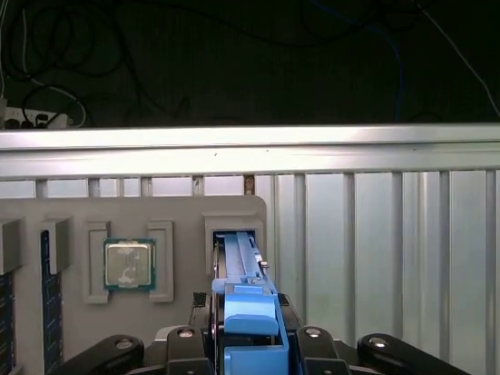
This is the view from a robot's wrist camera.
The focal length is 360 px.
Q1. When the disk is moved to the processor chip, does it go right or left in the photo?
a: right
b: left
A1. b

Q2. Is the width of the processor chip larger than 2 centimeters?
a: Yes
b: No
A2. a

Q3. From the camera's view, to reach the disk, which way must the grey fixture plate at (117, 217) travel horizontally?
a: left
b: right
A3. b

